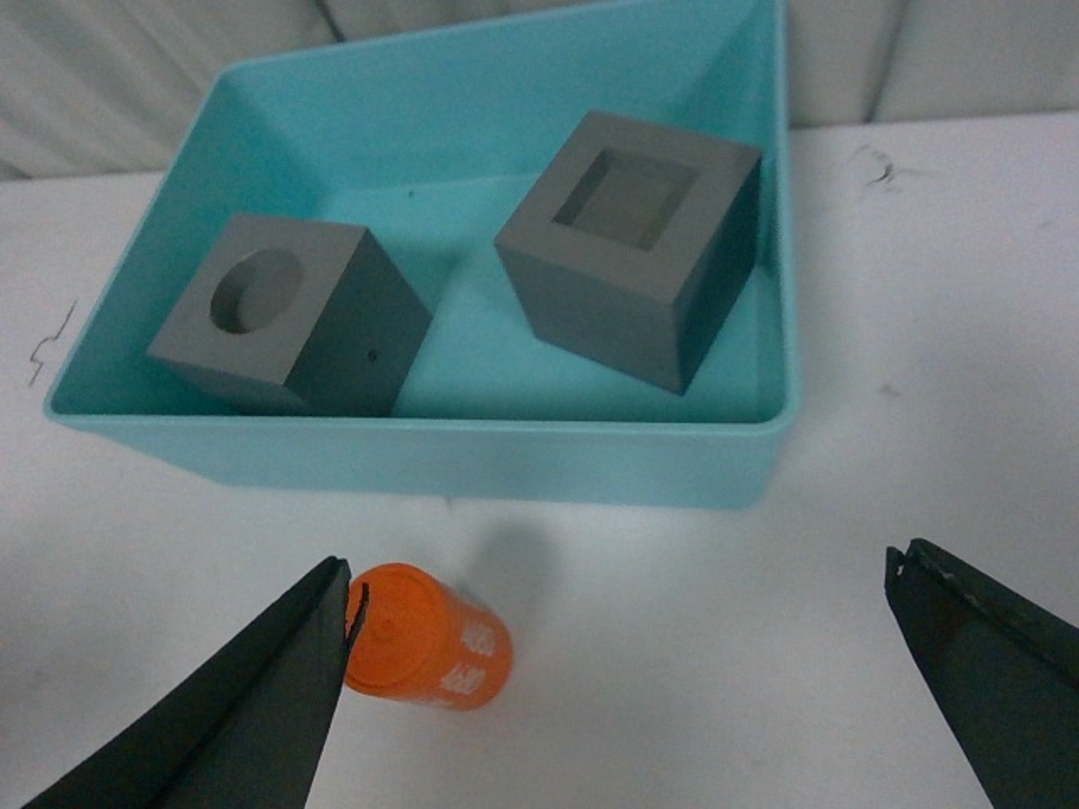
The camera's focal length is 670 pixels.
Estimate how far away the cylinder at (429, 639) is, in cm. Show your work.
Actual size ~ 4.4 cm
Edges: (420, 702), (438, 582)
Apparent size = sqrt((438 - 420)**2 + (702 - 582)**2) = 121 px
Depth = focal length * actual size / apparent size = 670 * 4.4 / 121 = 24.4 cm
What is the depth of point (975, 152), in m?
0.36
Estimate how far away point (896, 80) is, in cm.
36.1
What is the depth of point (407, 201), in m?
0.45
